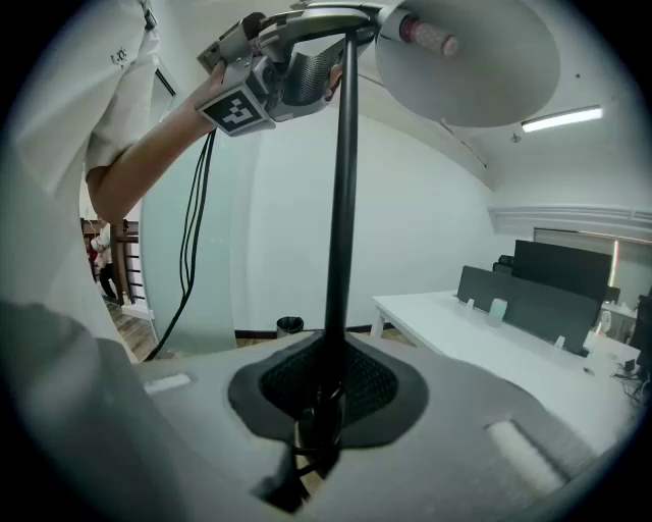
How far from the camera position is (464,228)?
2025 millimetres

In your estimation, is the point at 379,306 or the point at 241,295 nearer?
the point at 379,306

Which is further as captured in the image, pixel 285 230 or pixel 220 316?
pixel 285 230

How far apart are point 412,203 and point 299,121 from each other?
1.57m

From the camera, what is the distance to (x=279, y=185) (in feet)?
4.32

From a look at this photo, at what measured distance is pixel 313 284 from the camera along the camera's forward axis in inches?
59.92

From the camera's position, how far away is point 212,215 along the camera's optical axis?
34.20 inches

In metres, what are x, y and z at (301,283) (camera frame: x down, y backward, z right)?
(0.254, -1.491, -0.260)

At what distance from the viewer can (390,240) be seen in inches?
66.14

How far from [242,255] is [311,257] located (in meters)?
0.64

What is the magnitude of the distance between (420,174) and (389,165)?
1.635 ft

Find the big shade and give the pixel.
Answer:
(469,52)

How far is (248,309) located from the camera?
138.8 centimetres

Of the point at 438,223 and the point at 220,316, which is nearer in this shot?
the point at 220,316

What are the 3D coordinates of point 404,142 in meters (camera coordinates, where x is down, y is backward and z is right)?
(-1.487, -1.579, 0.993)

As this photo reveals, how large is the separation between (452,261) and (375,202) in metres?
1.65

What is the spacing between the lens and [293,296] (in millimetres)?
1488

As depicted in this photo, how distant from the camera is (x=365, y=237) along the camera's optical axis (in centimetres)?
159.7
